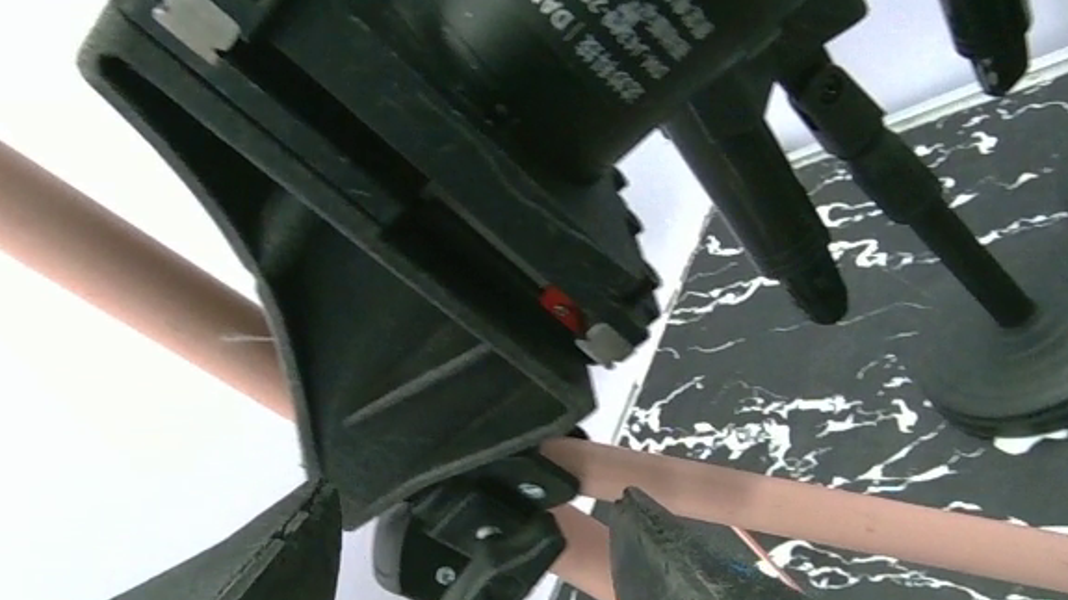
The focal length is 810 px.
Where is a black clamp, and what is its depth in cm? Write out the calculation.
Pixel: (470, 543)
Edges: (392, 591), (579, 487)
Apparent size = sqrt((579 - 392)**2 + (591 - 487)**2) = 214 px
True size ~ 5.0 cm
Depth = focal length * true size / apparent size = 810 * 5.0 / 214 = 18.9 cm
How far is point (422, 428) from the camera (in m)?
0.167
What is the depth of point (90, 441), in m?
0.467
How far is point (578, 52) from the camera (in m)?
0.113
